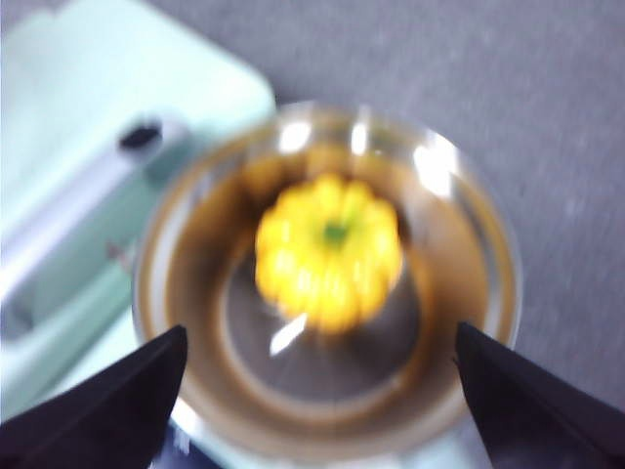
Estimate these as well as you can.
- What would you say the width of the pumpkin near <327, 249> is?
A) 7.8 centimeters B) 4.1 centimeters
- A
